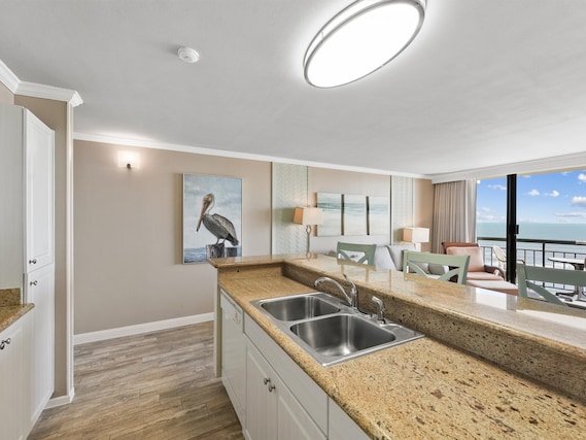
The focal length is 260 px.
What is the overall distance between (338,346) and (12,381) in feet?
5.48

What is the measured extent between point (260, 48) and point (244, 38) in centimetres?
11

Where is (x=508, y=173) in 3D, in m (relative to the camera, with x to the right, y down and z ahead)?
(3.69, -0.80, 4.43)

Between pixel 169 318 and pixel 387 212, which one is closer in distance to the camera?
pixel 169 318

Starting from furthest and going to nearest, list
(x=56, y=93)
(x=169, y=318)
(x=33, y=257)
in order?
(x=169, y=318), (x=56, y=93), (x=33, y=257)

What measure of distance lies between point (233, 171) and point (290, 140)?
104cm

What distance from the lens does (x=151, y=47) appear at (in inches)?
58.7

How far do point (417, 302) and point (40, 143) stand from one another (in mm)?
2413

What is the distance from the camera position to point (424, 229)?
206 inches

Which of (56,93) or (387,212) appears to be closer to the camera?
(56,93)

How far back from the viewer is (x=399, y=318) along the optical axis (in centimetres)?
130

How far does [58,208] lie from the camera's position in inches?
77.6

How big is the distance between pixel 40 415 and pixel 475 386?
2.72m

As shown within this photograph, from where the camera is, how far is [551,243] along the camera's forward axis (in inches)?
185

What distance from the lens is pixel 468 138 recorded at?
3.03 metres

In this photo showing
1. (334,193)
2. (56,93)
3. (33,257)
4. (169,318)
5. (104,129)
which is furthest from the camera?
(334,193)

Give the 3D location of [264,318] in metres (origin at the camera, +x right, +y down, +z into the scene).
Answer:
(-0.14, 0.49, 1.32)

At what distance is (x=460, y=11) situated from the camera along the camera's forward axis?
1.17 meters

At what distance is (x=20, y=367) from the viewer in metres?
1.45

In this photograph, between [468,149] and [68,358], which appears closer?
[68,358]

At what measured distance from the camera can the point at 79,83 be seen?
1.89m

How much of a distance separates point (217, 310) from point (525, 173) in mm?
5131

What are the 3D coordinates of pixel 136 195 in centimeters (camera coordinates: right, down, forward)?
(-189, -30, 326)
